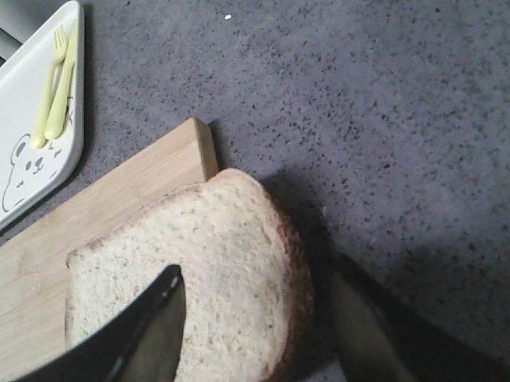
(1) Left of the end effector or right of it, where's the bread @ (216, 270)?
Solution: left
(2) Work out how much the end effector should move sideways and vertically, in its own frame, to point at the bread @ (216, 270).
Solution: left by 1.9 centimetres / down by 2.5 centimetres
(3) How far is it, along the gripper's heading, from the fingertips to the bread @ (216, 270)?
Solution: 4.8 centimetres
